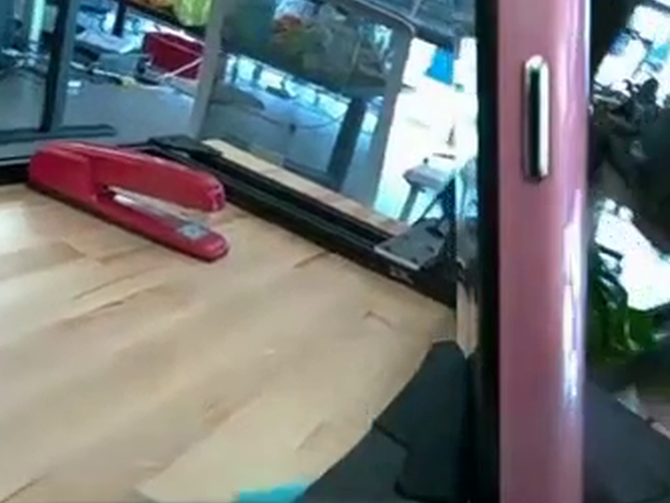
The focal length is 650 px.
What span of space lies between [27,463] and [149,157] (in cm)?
31.9

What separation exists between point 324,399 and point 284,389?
1.08 inches

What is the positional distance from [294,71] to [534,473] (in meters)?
1.570

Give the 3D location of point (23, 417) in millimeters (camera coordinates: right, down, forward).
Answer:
(-155, 84, 354)

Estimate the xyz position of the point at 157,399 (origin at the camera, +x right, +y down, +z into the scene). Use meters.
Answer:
(-0.100, 0.086, 0.396)

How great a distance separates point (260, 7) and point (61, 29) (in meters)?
2.257

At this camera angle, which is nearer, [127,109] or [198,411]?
[198,411]

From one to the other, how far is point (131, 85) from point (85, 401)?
417.6 centimetres

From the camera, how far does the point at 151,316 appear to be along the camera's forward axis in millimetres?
474

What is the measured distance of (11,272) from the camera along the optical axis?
47.7 cm

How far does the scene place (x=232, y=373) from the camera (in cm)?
43.9

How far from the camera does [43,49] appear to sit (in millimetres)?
4057

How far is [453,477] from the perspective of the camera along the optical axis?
0.207ft

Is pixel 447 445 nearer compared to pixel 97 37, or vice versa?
pixel 447 445

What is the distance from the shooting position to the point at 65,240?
542mm

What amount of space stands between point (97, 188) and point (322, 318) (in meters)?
0.226

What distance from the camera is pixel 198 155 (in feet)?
2.560

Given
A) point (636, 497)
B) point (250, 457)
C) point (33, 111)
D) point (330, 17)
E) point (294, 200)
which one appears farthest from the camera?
point (33, 111)

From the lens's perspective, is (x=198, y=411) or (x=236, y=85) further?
(x=236, y=85)

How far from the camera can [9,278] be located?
469 mm

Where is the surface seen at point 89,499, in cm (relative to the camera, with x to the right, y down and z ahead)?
(-11.1, 11.5, 31.7)

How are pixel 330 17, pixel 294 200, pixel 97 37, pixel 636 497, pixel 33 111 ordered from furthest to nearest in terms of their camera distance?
pixel 97 37 → pixel 33 111 → pixel 330 17 → pixel 294 200 → pixel 636 497

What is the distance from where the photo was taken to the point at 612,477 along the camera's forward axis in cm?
6.1
